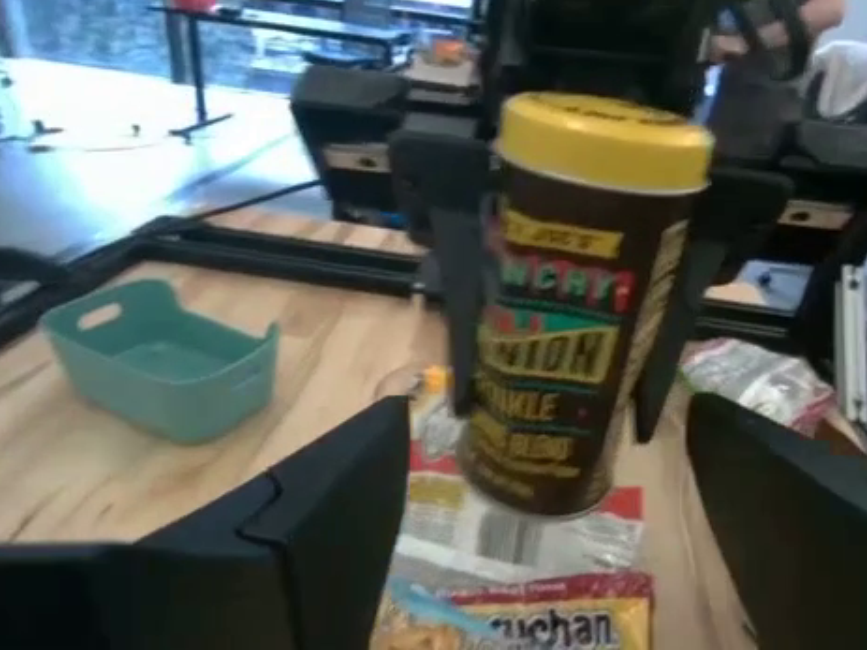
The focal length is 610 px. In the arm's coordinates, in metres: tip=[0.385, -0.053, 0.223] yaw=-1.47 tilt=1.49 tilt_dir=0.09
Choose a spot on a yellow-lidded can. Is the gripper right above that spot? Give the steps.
Yellow-lidded can: at (605, 156)
Going straight down, the gripper lands: below the picture
Offset right in the picture ≈ 0.005 m
Offset up in the picture ≈ 0.033 m
Picture right, in the arm's axes = (cos(yaw), sin(yaw)) = (cos(-1.47), sin(-1.47)) = (0.101, -0.995)
Picture up, in the arm's axes = (-sin(yaw), cos(yaw)) = (0.995, 0.101)
Move = offset right × picture right + offset up × picture up = 0.005 × (0.101, -0.995) + 0.033 × (0.995, 0.101) = (0.033, -0.002) m
Goal = tip + move = (0.385, -0.053) + (0.033, -0.002) = (0.418, -0.055) m
Distance to move = √(0.033² + (-0.002)²) = 0.033 m
Lined up (within 0.02 m)? 0.033 ≥ 0.02, so no
